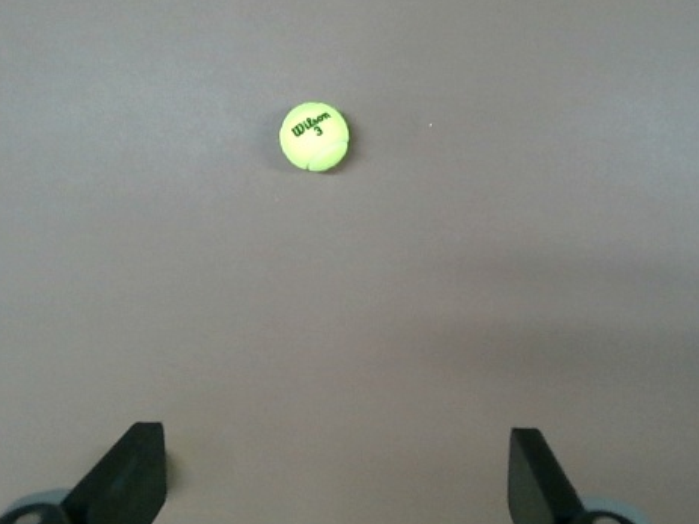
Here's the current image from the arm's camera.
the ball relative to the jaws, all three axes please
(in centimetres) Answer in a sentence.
To touch the ball, the robot must shift its gripper 4.9 cm to the left, 12.7 cm up and 41.7 cm forward.
